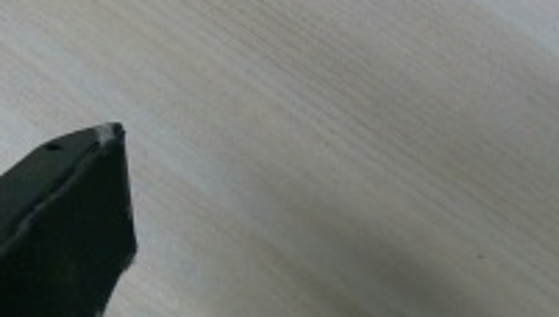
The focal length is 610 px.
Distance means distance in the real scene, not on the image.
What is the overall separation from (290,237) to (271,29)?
0.054 meters

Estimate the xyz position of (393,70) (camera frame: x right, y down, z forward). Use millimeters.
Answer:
(30, -23, 152)

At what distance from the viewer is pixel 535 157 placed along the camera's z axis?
0.146 m

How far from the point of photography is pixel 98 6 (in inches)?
6.41

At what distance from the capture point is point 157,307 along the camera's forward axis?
0.503ft

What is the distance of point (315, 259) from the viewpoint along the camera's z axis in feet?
0.492

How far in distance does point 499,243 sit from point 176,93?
89 millimetres

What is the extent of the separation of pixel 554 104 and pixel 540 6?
0.086ft

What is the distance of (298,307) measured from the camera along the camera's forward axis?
0.150m

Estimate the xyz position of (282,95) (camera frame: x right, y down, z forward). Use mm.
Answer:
(1, -16, 155)

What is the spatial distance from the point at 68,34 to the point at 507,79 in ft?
0.377

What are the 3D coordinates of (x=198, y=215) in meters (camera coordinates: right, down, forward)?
(-0.019, 0.014, 0.154)

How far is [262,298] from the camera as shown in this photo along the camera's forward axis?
5.93 inches

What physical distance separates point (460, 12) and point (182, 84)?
0.075 meters

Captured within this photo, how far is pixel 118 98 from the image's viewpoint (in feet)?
0.523

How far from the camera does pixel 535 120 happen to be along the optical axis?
14.7 cm

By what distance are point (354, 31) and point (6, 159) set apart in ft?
0.310

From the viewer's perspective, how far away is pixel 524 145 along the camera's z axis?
0.482ft
